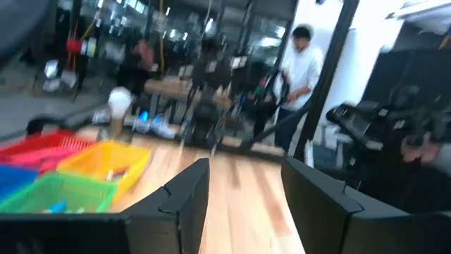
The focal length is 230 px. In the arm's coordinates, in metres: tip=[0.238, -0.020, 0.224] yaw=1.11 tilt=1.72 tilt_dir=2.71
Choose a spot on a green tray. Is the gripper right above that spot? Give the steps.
Green tray: at (87, 193)
Going straight down, the gripper lands: below the image
Offset right in the image ≈ -0.209 m
Offset up in the image ≈ 0.238 m
Image right, in the arm's axes = (cos(yaw), sin(yaw)) = (cos(1.11), sin(1.11)) = (0.445, 0.896)
Image up, in the arm's axes = (-sin(yaw), cos(yaw)) = (-0.896, 0.445)
Move = offset right × image right + offset up × image up = -0.209 × (0.445, 0.896) + 0.238 × (-0.896, 0.445) = (-0.306, -0.081) m
New position = tip + move = (0.238, -0.020) + (-0.306, -0.081) = (-0.068, -0.101) m
Length of the move = √((-0.306)² + (-0.081)²) = 0.317 m
Lined up (within 0.02 m)? 0.317 ≥ 0.02, so no
